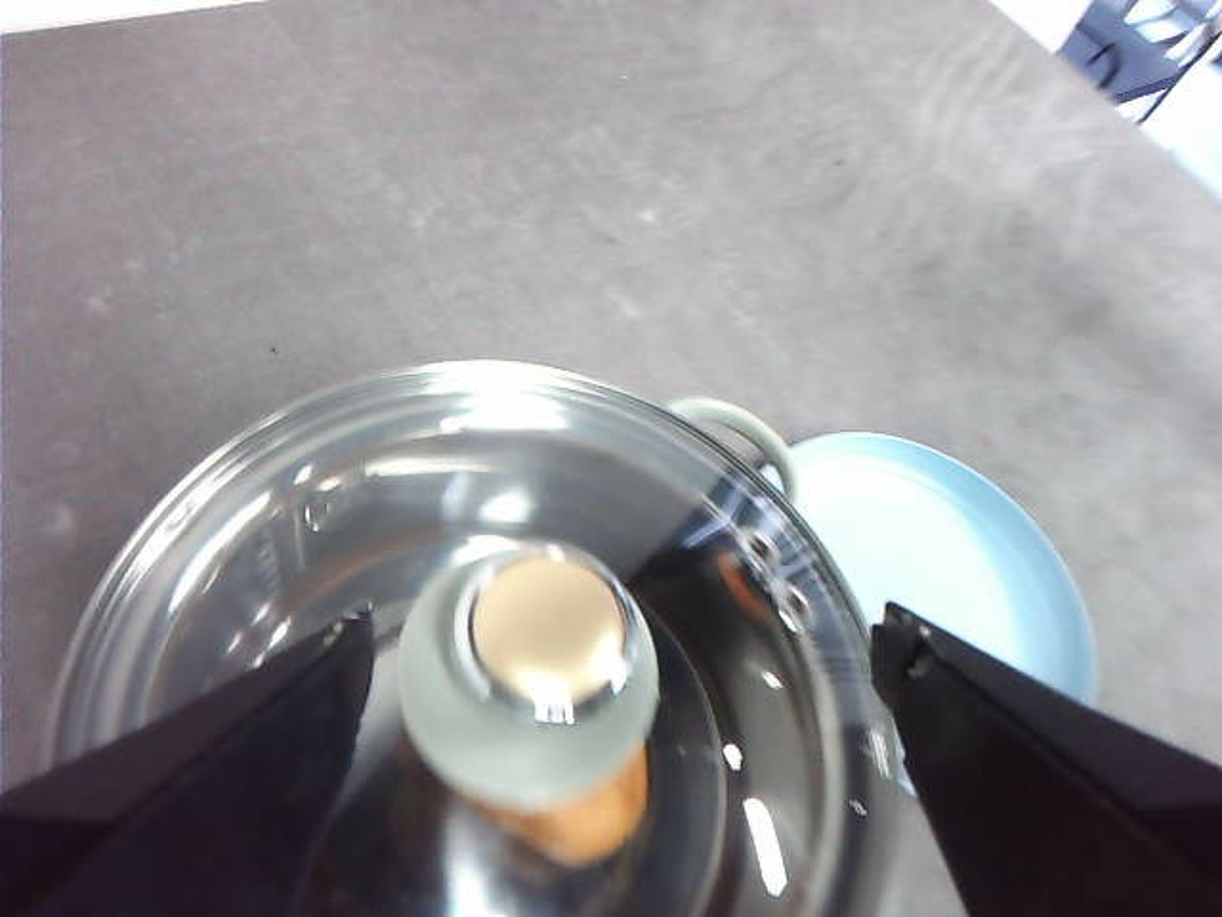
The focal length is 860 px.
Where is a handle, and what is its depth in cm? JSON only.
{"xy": [728, 415], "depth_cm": 36.3}
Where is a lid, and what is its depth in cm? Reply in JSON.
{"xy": [621, 717], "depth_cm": 22.6}
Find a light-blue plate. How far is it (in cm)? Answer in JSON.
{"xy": [923, 533], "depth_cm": 50.4}
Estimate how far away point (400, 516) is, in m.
0.314
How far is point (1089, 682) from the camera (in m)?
0.459
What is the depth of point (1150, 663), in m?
0.497
